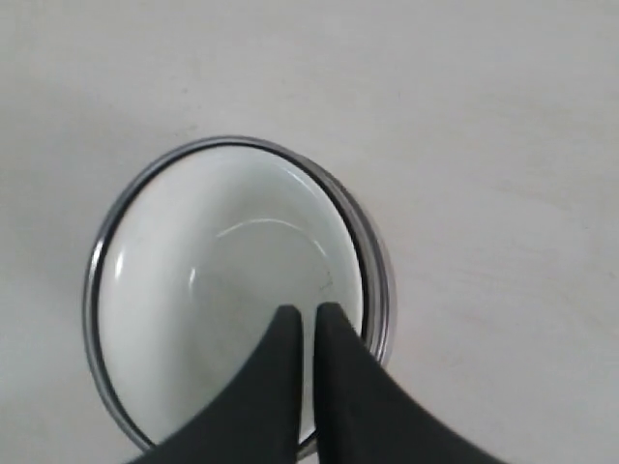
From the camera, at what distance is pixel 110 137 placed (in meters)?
0.360

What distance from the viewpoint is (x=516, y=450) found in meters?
0.225

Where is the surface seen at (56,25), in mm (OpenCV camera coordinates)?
(-211, -156, 404)

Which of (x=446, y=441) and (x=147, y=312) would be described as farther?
(x=147, y=312)

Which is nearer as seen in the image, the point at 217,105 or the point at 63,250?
the point at 217,105

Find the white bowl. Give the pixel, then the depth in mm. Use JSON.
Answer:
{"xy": [214, 291], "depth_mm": 269}

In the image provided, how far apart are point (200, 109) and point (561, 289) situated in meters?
0.246

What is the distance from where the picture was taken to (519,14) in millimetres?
256

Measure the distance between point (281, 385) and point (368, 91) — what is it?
23.1 centimetres

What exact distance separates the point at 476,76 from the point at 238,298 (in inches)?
7.01

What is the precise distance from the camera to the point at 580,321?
0.224 metres

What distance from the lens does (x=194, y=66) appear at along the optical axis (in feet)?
1.115

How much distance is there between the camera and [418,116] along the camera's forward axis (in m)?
0.270

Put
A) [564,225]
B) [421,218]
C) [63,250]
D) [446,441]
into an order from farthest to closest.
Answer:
[63,250]
[421,218]
[564,225]
[446,441]

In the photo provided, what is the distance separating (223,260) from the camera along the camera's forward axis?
0.267 m

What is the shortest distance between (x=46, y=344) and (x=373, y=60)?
0.299 metres

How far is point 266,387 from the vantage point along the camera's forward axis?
7.9cm

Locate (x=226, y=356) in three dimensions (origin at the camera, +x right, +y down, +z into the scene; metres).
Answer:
(-0.045, 0.080, 0.264)
